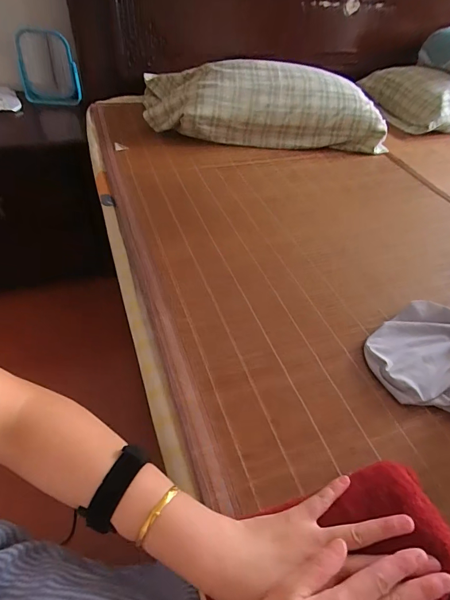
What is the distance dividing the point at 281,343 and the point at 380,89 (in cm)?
120.9

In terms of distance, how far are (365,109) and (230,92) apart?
1.199 ft

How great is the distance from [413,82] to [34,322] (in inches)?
60.12

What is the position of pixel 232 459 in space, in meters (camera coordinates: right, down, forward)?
(0.009, 0.179, 0.406)

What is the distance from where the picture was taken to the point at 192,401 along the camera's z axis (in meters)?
0.46

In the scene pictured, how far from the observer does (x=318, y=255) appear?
0.66 metres

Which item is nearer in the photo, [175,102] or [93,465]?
[93,465]

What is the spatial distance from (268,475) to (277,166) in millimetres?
749

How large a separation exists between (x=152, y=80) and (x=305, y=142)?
1.596 feet

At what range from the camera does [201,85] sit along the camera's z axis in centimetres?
91.4

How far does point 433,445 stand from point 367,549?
19.5 centimetres

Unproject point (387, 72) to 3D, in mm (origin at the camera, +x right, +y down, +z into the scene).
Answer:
(587, -824, 1312)

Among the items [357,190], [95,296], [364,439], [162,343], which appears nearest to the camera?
[364,439]

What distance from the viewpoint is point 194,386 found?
46.8cm

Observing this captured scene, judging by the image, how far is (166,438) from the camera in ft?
1.37

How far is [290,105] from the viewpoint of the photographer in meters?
0.94

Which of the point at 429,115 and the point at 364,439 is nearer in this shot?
the point at 364,439

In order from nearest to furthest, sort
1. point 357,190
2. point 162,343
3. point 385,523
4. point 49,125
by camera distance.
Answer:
1. point 385,523
2. point 162,343
3. point 357,190
4. point 49,125

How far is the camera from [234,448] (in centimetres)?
41.5

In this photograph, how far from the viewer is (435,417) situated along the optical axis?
1.502 feet

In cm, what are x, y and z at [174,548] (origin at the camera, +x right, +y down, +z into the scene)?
(-4.0, 19.5, 28.5)

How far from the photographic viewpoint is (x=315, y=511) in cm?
32.1

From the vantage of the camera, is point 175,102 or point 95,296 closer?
point 175,102
